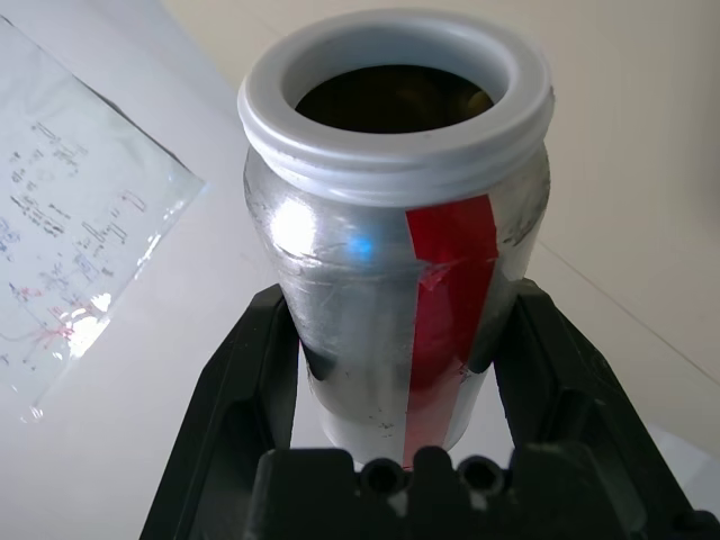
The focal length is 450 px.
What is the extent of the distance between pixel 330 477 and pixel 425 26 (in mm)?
73

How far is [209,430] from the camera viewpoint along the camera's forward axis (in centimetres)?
7.3

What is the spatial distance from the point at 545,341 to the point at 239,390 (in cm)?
5.8

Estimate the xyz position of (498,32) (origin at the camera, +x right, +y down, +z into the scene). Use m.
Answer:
(0.022, -0.039, 0.071)

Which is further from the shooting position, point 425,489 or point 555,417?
point 555,417

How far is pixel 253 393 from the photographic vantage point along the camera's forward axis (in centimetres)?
7.8

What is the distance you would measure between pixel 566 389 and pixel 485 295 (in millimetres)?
23

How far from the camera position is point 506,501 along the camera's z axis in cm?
5.7

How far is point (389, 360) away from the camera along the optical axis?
0.083 meters

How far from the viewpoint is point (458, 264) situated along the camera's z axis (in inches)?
2.54

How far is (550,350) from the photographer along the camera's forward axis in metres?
0.083

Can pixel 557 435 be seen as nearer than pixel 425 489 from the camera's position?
No

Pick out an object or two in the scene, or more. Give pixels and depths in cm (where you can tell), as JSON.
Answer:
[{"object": "silver-grey metallic bottle", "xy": [377, 264], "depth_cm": 6.4}, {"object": "yellowish trace", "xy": [478, 104]}]

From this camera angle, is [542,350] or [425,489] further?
[542,350]

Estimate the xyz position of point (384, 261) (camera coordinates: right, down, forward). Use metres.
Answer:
(0.003, -0.002, 0.064)

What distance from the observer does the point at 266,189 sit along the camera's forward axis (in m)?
0.069

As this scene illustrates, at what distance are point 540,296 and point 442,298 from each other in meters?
0.039

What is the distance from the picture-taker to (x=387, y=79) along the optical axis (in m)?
0.083
